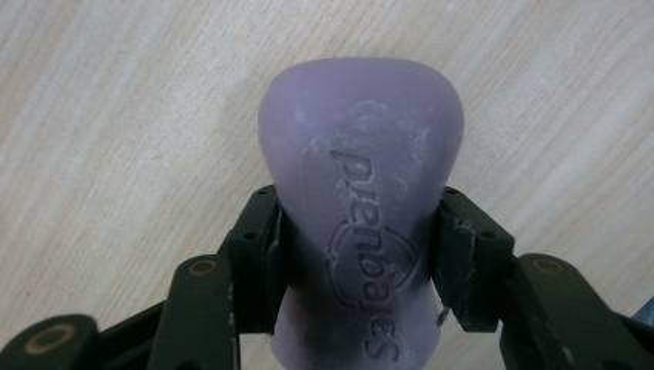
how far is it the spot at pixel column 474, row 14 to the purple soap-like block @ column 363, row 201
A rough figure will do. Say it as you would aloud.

seven centimetres

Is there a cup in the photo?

No, there isn't one.

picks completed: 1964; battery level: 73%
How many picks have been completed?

1964 picks

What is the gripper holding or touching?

The gripper is holding a purple bar of soap between its two black fingers.

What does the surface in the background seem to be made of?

Light wood or wood-look laminate

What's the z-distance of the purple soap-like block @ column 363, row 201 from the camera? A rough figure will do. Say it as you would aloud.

seven centimetres

